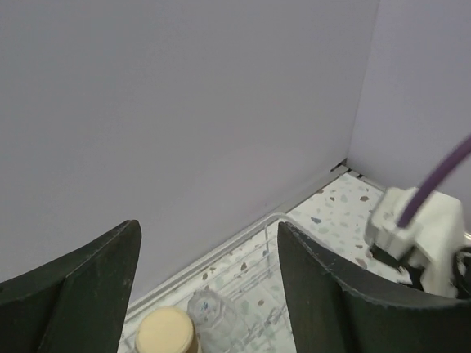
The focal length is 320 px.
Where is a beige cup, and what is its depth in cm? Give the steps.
Pixel: (167, 341)
Opposite edges: (136, 338), (197, 338)
Size in the image = 197 - 136 = 61 px
True size: about 6.8 cm
Depth = focal length * true size / size in the image = 320 * 6.8 / 61 = 35.7 cm
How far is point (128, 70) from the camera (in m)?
0.34
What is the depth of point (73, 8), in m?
0.28
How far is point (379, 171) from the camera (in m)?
0.73
